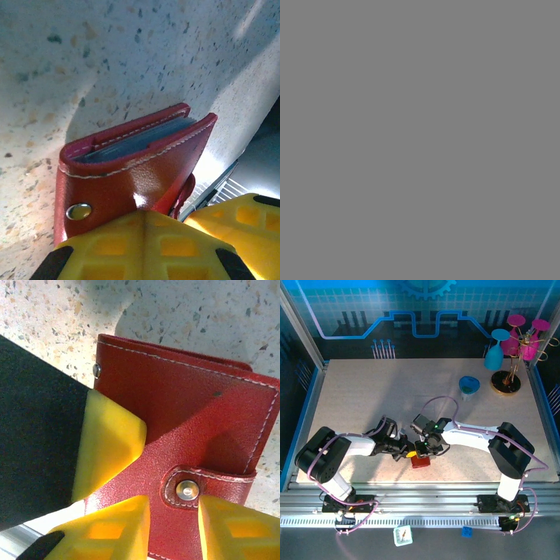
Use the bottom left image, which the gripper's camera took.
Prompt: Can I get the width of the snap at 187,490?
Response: 1.0 cm

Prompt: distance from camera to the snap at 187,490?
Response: 10.0 cm

